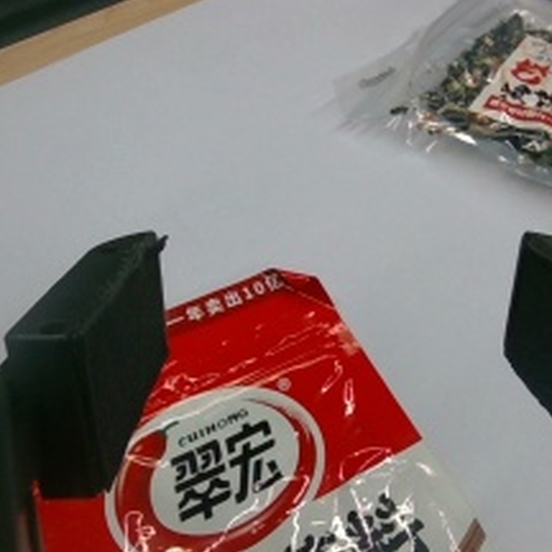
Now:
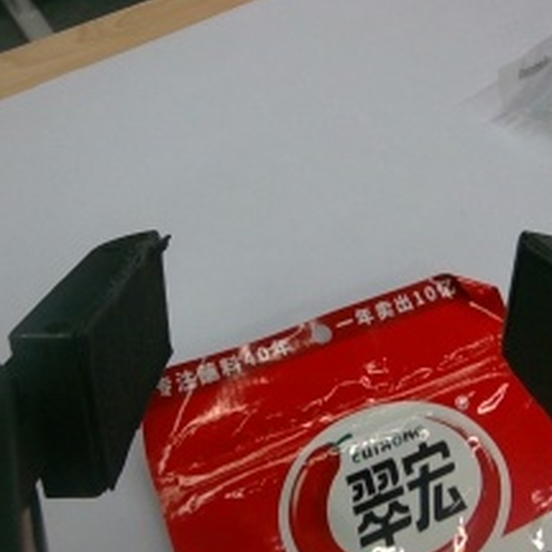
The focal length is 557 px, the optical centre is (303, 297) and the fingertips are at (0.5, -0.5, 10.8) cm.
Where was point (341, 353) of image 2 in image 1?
[172, 348]
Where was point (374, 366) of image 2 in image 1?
[203, 358]
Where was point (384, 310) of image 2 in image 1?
[214, 306]
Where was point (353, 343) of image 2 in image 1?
[184, 338]
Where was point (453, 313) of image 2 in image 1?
[281, 304]
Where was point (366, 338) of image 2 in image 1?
[196, 333]
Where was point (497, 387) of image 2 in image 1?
[319, 368]
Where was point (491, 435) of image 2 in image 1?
[311, 412]
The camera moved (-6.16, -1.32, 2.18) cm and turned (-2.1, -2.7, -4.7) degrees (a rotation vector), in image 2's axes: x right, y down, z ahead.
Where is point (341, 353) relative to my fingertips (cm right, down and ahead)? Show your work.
Same point in image 1: (172, 348)
Lens distortion: small
Corrected for the turn = (172, 348) rotated by (2.1, 2.7, 4.7) degrees = (197, 317)
Parallax in x = 197 - 341 = -144 px
Pixels from centre = 197 - 303 = -106 px
Depth = (focal length × move right - pixels from centre × move ahead) / parallax = (557 × (-6.16) - (-106) × 2.18) / (-144) = (-3431.12 - (-231.08)) / (-144) = -3200.04 / (-144) = 22.2 cm
Right of the camera = (x - centre x) × depth / focal length = (341 - 303) × 22.2 / 557 = 1.5 cm
Down from the camera = (y - centre y) × depth / focal length = (353 - 297) × 22.2 / 557 = 2.2 cm
Offset = (right, down, depth) - fingertips = (1.5, 2.2, 22.2) - (0.5, -0.5, 10.8) = (1.0, 2.7, 11.4) cm
Between the fingers? no
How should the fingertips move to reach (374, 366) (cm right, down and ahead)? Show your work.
Same point in image 1: (203, 358)
Lens distortion: small
Corrected for the turn = (203, 358) rotated by (2.1, 2.7, 4.7) degrees = (226, 330)
Parallax in x = 226 - 374 = -148 px
Pixels from centre = 226 - 303 = -77 px
Depth = (focal length × move right - pixels from centre × move ahead) / parallax = (557 × (-6.16) - (-77) × 2.18) / (-148) = (-3431.12 - (-167.86)) / (-148) = -3263.26 / (-148) = 22.0 cm
Right of the camera = (x - centre x) × depth / focal length = (374 - 303) × 22.0 / 557 = 2.8 cm
Down from the camera = (y - centre y) × depth / focal length = (366 - 297) × 22.0 / 557 = 2.7 cm
Offset = (right, down, depth) - fingertips = (2.8, 2.7, 22.0) - (0.5, -0.5, 10.8) = (2.3, 3.2, 11.2) cm
Between the fingers? no
